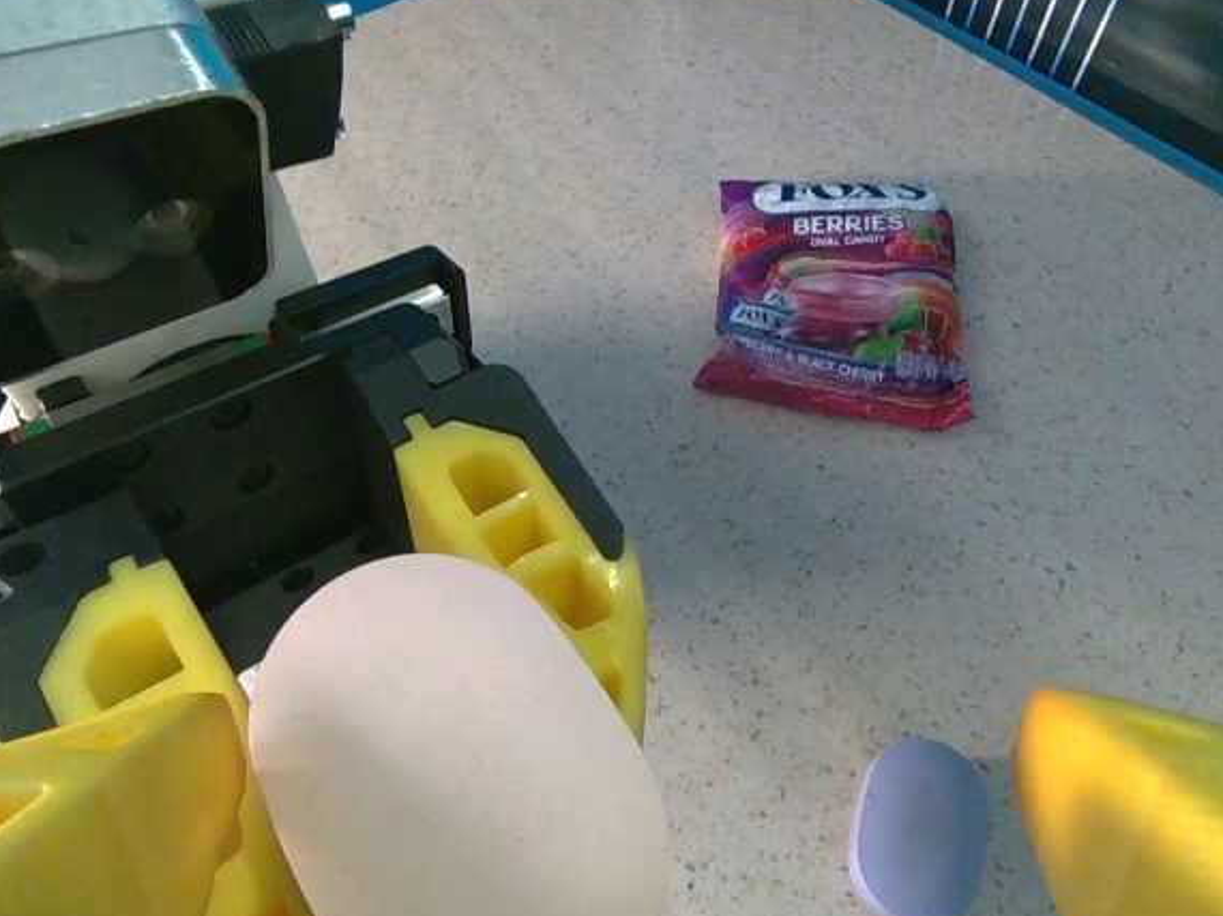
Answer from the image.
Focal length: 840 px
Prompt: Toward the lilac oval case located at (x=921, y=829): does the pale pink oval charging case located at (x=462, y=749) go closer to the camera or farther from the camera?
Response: farther

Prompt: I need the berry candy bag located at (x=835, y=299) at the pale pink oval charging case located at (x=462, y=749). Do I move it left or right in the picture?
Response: left

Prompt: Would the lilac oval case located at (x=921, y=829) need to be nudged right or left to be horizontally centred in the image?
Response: left

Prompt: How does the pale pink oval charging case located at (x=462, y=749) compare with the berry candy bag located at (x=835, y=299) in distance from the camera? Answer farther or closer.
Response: closer

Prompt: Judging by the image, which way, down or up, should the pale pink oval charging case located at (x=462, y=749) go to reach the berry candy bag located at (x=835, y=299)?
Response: up

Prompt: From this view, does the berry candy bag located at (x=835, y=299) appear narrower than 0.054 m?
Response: no

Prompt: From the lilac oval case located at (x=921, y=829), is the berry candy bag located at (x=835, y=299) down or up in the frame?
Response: up

